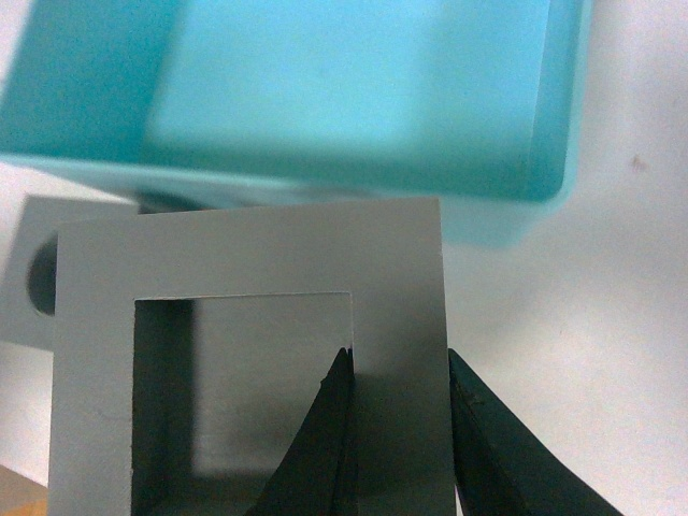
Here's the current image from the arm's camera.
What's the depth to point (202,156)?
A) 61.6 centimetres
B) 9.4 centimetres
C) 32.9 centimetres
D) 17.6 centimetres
C)

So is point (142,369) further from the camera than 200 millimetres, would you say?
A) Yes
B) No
B)

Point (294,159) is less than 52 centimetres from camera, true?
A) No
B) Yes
B)

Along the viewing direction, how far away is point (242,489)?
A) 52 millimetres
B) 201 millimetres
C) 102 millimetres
C)

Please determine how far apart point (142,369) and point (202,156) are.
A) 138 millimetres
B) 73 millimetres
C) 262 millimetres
C)

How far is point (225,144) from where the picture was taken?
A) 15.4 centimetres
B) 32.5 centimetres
B)

